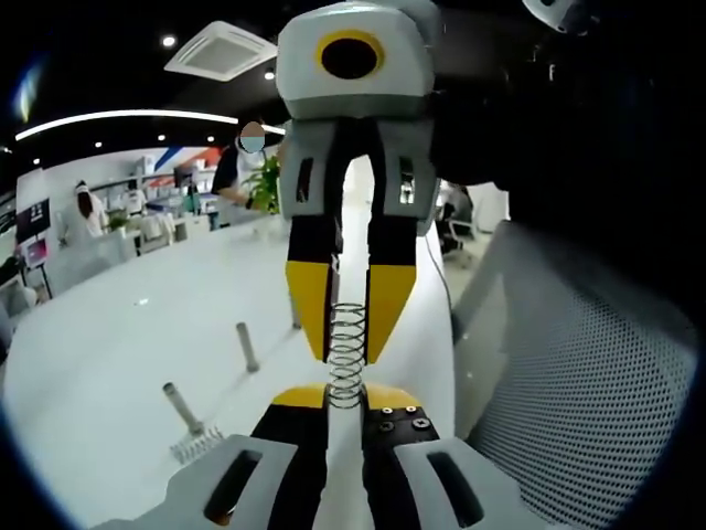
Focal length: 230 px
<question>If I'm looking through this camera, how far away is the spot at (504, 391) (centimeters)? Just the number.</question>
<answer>15.4</answer>
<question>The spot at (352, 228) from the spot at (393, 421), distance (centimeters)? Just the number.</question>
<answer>103.0</answer>
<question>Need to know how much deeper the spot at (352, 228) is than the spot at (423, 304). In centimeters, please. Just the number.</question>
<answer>69.3</answer>
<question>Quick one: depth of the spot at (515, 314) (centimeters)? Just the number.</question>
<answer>19.6</answer>
